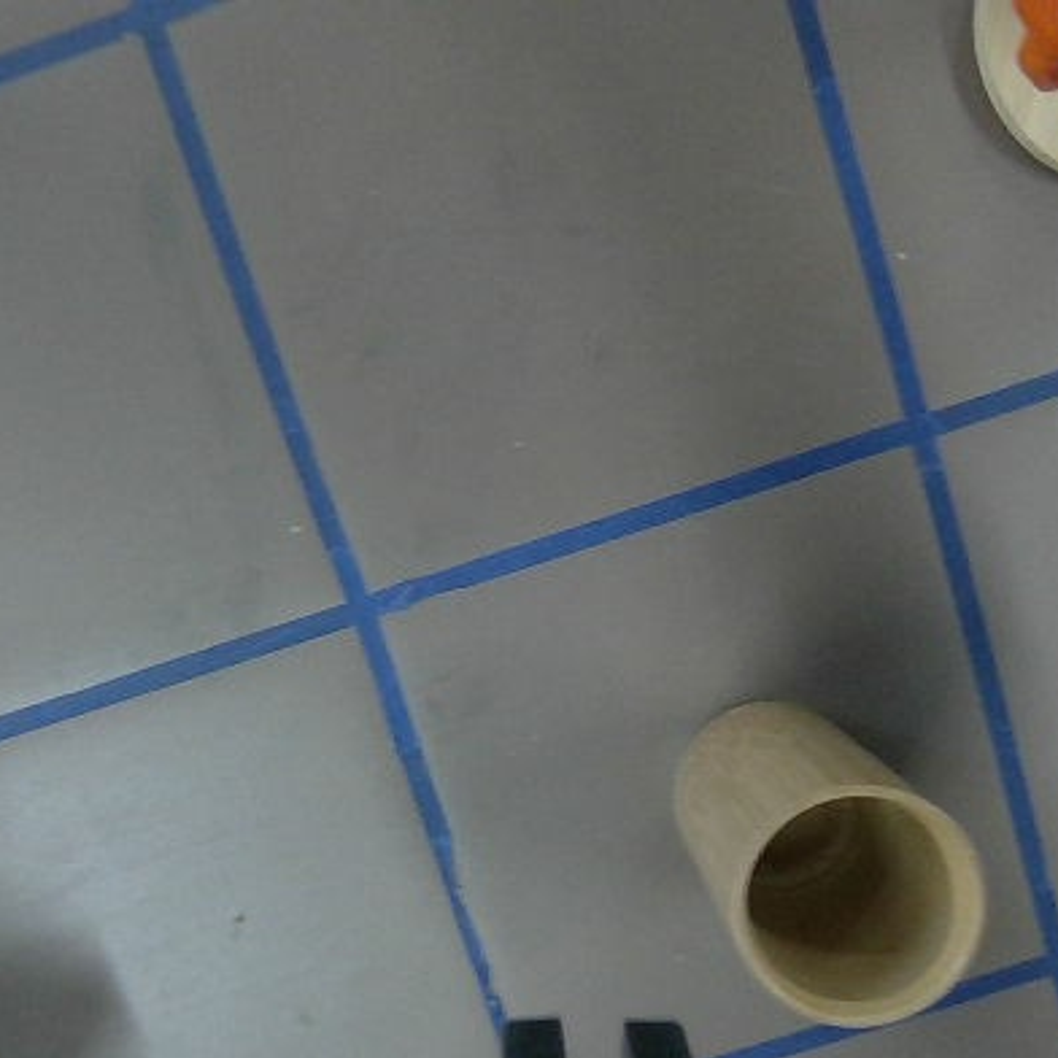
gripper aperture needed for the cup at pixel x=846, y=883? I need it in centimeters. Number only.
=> 7.7
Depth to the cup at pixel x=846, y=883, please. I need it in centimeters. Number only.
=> 47.6
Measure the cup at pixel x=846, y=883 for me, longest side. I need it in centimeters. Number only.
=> 13.1
